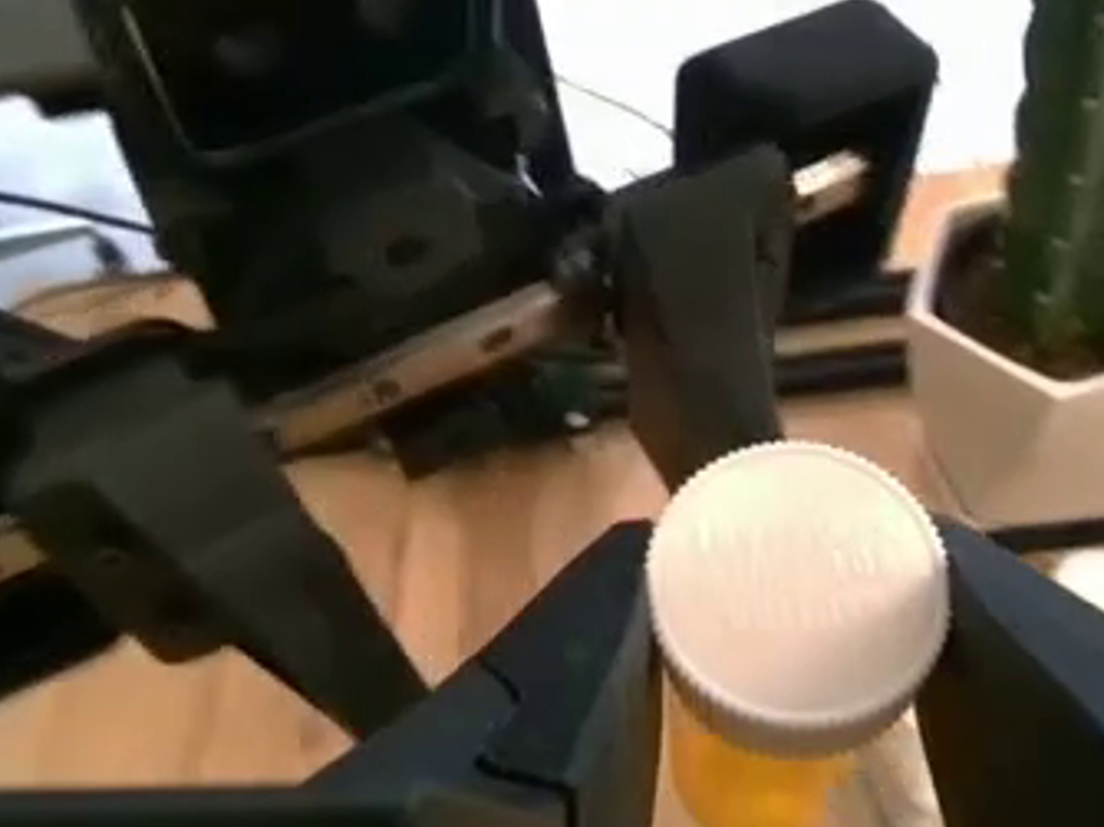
- camera to the white cap at (795, 558) distance pls
- Looks like 91 millimetres.
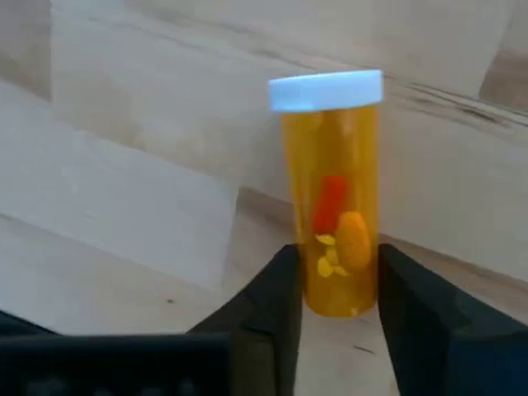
- camera to the white cap distance pls
- Looks like 80 millimetres.
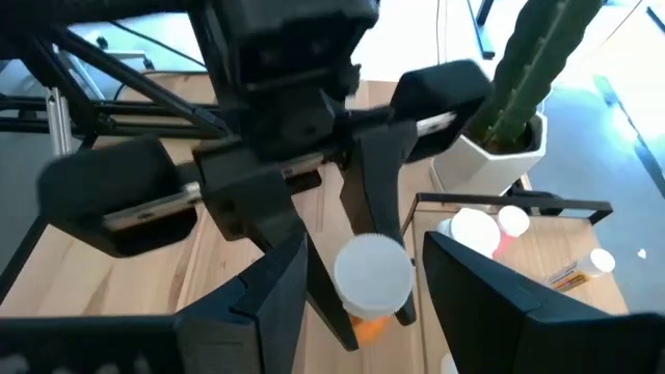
- camera to the bottle at (472, 229) distance pls
- Looks like 265 millimetres.
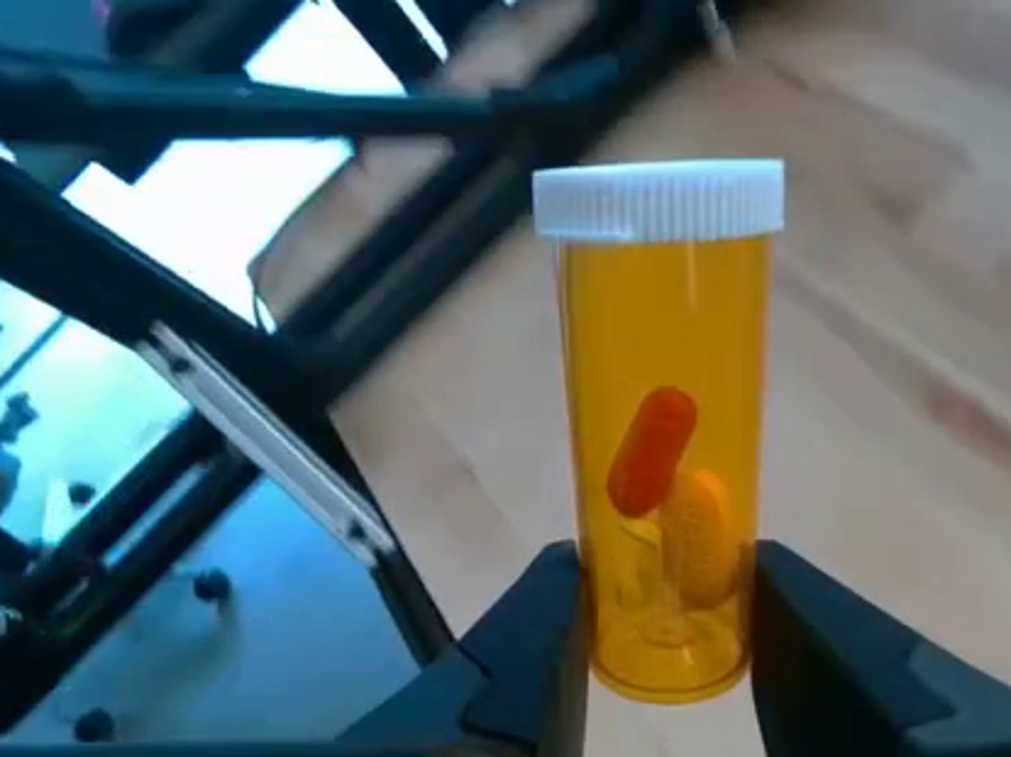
- camera to the yellow tube at (663, 228) distance pls
- Looks like 79 millimetres.
